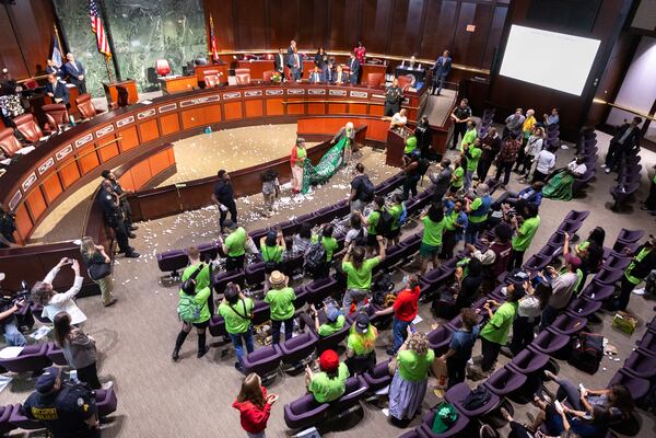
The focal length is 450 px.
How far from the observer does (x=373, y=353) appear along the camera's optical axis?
5.58 m

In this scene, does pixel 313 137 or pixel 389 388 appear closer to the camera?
pixel 389 388

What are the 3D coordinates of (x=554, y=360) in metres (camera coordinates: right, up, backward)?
(3.32, -2.08, -6.56)

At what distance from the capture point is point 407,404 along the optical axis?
532 centimetres

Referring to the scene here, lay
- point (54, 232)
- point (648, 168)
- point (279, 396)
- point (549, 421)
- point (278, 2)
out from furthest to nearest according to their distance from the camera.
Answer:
point (278, 2) → point (648, 168) → point (54, 232) → point (279, 396) → point (549, 421)

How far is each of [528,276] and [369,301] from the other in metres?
2.58

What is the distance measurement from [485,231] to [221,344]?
17.6ft

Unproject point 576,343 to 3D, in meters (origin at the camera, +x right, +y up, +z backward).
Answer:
(3.55, -1.77, -6.39)

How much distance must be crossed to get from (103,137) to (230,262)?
655 centimetres

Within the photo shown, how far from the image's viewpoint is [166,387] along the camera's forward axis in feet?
19.7

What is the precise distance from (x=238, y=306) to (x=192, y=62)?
13582 millimetres

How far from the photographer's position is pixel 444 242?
852 centimetres

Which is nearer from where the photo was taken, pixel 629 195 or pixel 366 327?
pixel 366 327

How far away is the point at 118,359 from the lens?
641 centimetres

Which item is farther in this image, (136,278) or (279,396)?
(136,278)

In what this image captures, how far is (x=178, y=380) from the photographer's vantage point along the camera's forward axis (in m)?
6.12

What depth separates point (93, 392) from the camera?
4762 millimetres

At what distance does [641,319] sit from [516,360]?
341 centimetres

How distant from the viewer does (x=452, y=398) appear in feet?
17.0

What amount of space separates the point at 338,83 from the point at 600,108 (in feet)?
27.7

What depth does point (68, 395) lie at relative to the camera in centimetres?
434

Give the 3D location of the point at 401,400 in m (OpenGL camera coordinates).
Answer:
(0.88, -2.15, -5.32)

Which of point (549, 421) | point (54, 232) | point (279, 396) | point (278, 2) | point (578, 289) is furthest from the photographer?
point (278, 2)
